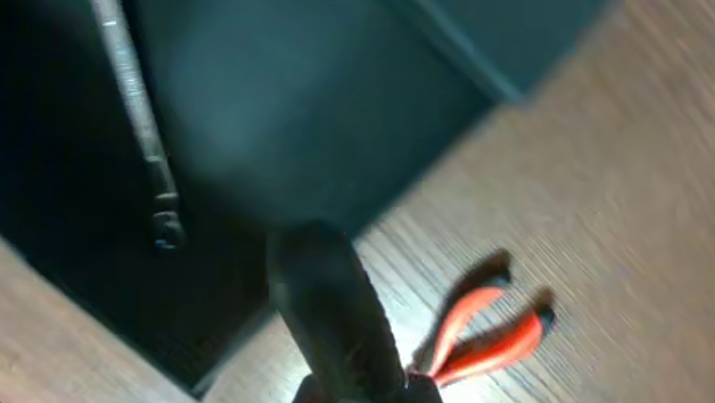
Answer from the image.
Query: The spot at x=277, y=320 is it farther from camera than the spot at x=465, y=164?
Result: Yep
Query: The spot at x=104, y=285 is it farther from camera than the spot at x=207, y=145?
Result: Nope
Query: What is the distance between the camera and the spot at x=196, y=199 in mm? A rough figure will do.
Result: 284 mm
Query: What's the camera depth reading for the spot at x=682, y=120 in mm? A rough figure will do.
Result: 250 mm
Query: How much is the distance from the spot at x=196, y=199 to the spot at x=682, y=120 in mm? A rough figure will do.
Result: 253 mm
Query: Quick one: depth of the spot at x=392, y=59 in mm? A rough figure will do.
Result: 252 mm
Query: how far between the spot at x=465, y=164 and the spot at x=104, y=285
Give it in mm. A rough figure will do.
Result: 183 mm
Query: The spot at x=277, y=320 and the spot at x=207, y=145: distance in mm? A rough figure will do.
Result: 110 mm
